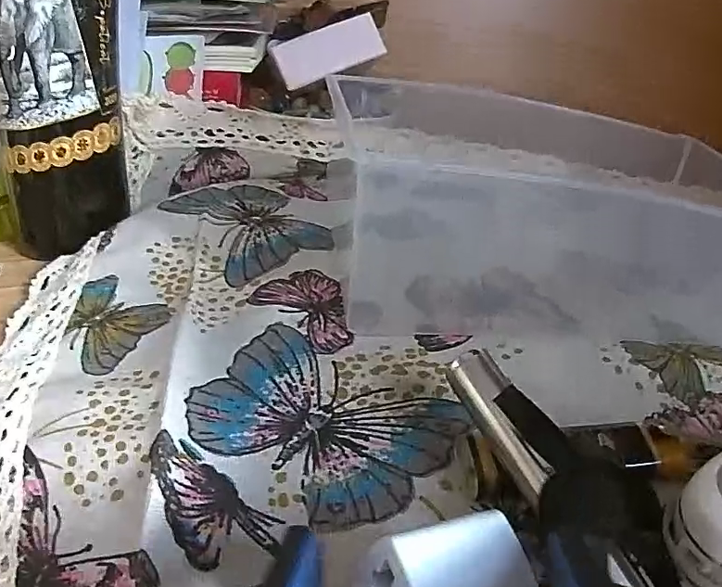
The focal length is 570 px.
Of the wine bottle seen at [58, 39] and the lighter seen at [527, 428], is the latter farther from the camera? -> no
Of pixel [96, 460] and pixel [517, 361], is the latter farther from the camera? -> yes
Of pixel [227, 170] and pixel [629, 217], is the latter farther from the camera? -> no
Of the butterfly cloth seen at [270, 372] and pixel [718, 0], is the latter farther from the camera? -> yes
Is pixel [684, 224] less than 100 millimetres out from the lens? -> no
